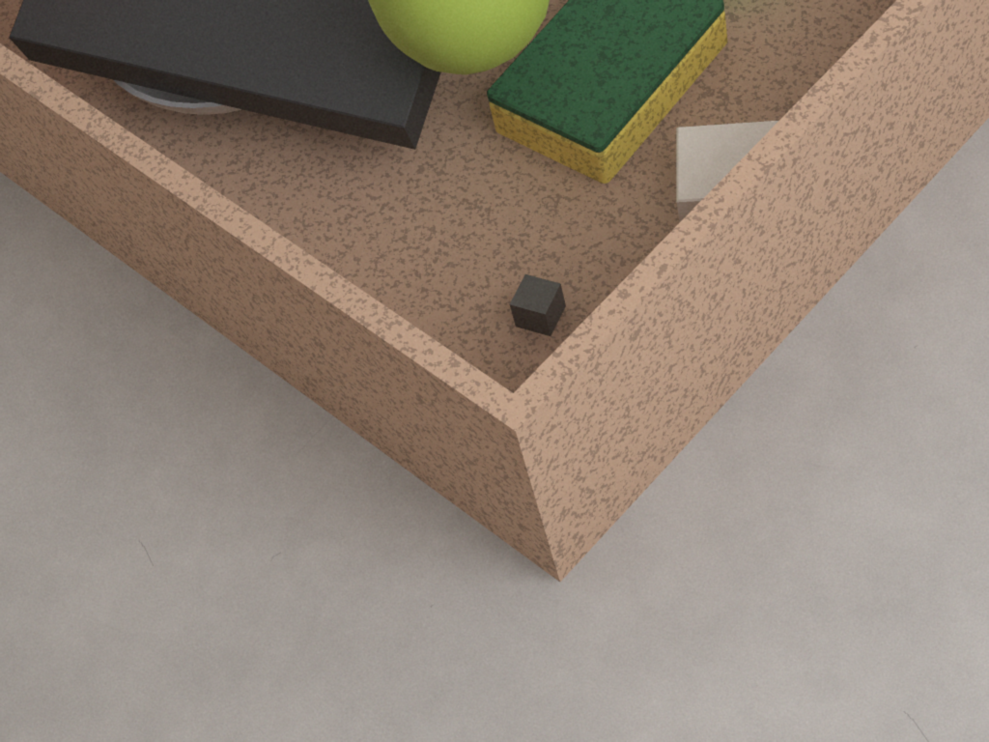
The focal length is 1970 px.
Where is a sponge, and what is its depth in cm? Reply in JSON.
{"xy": [605, 78], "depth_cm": 92.4}
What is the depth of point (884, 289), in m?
0.872
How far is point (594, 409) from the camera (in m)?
0.760
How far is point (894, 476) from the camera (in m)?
0.820
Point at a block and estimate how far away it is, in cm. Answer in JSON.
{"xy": [537, 304], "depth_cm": 87.3}
